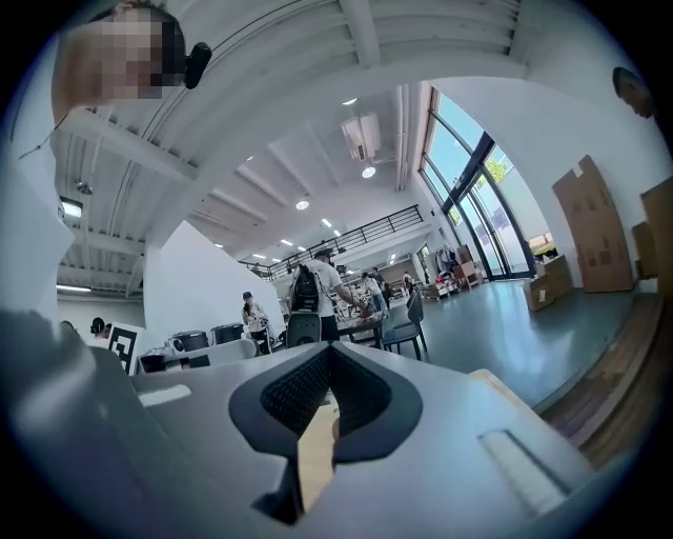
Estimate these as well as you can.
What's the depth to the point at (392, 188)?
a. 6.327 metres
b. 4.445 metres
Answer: a
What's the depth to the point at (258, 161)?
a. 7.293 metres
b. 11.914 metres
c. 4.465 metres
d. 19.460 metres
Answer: c
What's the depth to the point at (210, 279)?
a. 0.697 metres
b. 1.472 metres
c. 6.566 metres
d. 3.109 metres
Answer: d
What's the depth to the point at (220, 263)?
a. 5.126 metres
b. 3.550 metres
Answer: b
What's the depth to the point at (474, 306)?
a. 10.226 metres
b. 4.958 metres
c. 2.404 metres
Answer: c
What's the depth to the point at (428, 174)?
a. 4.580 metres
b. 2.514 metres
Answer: a
